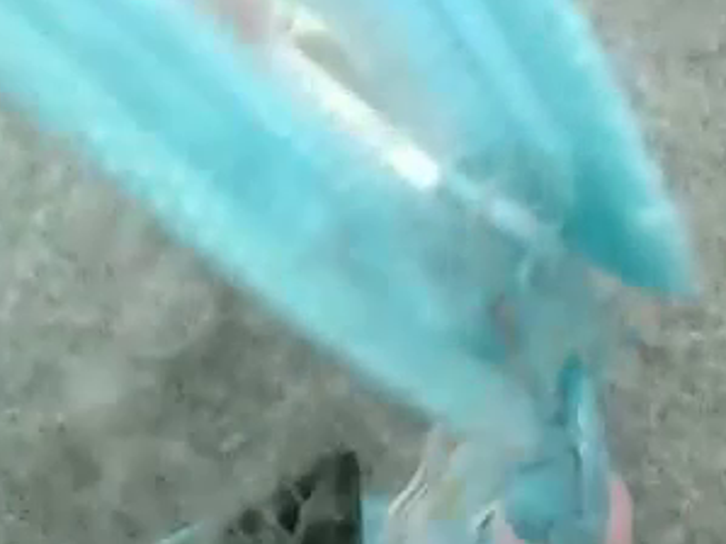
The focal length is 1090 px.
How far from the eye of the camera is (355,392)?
0.24m

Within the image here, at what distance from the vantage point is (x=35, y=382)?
0.24 m

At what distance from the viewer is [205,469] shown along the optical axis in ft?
0.77

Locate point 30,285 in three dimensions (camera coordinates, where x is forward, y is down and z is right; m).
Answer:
(0.253, 0.003, -0.074)

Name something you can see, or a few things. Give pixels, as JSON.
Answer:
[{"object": "pouch", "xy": [333, 163]}]

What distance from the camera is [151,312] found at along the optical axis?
251 mm

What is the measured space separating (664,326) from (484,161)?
183 mm

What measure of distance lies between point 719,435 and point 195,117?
19.5cm

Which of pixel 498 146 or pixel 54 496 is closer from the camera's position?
pixel 498 146

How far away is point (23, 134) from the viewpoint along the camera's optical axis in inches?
10.78

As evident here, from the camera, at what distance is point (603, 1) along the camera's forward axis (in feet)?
1.04

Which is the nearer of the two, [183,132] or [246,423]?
[183,132]

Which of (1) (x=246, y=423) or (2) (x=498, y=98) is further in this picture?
(1) (x=246, y=423)

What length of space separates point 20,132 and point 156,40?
0.21 m

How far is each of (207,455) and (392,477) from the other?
40 mm

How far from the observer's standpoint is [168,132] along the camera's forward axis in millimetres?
80

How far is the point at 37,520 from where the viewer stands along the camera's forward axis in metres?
0.23

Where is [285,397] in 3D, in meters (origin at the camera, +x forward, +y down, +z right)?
(0.243, 0.028, -0.017)
